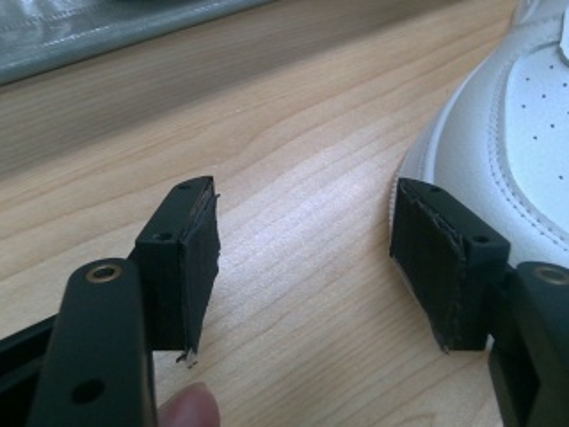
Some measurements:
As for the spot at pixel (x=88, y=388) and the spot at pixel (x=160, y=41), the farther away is the spot at pixel (x=160, y=41).
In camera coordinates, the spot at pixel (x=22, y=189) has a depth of 142 millimetres.
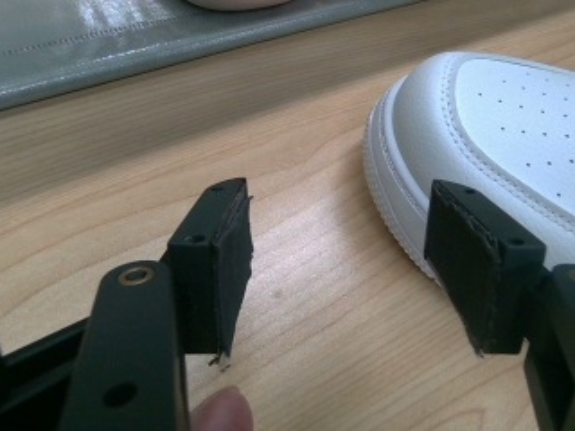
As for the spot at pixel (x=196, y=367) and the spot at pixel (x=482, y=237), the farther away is the spot at pixel (x=196, y=367).
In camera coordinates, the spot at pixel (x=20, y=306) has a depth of 135 millimetres.
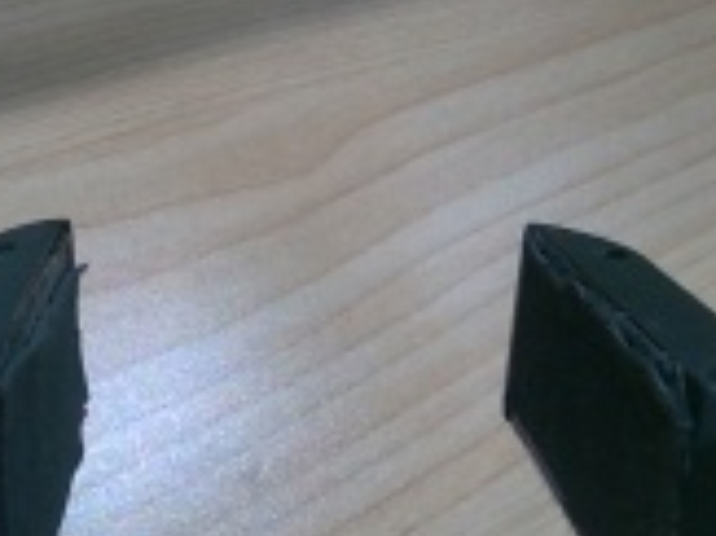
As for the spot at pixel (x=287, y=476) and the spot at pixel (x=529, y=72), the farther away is the spot at pixel (x=529, y=72).
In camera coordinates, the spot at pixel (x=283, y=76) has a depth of 195 millimetres.
